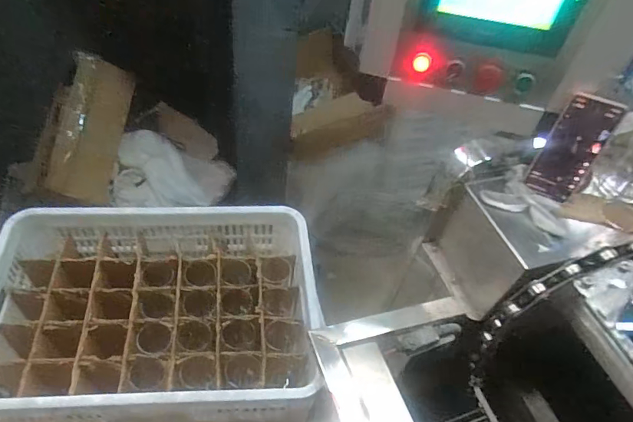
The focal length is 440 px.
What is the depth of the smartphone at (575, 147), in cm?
69.3
